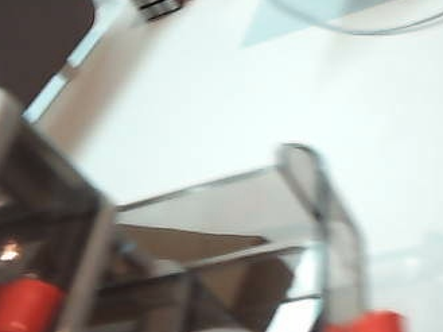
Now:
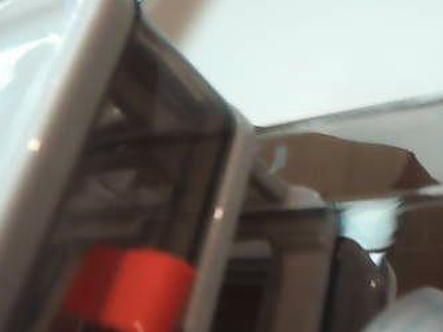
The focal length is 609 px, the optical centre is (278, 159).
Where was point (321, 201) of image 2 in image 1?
[177, 269]
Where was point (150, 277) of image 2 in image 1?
[24, 299]
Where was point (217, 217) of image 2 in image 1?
[84, 267]
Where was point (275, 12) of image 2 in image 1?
[159, 135]
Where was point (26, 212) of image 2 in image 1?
out of view
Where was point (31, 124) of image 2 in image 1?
out of view
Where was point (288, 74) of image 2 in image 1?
[170, 188]
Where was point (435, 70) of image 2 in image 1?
hidden
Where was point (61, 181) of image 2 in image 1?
out of view
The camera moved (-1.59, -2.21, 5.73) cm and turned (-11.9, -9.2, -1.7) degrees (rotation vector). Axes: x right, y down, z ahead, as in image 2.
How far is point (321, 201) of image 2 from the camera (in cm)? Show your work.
In image 1: (177, 269)
Lens distortion: small
With the camera's turn undone = (177, 269) rotated by (11.9, 9.2, 1.7) degrees = (276, 139)
Shift in y = 139 - 201 = -62 px
Pixels from centre = 139 - 159 = -20 px
Depth = (focal length · move down - pixels from centre · move ahead) / shift = (609 · (-2.21) - (-20) · 5.73) / (-62) = (-1345.89 - (-114.6)) / (-62) = -1231.29 / (-62) = 19.9 cm
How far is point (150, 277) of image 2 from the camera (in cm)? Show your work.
In image 1: (24, 299)
Lens distortion: small
With the camera's turn undone = (24, 299) rotated by (11.9, 9.2, 1.7) degrees = (135, 161)
Shift in y = 161 - 277 = -116 px
Pixels from centre = 161 - 159 = 2 px
Depth = (focal length · move down - pixels from centre · move ahead) / shift = (609 · (-2.21) - 2 · 5.73) / (-116) = (-1345.89 - 11.46) / (-116) = -1357.35 / (-116) = 11.7 cm
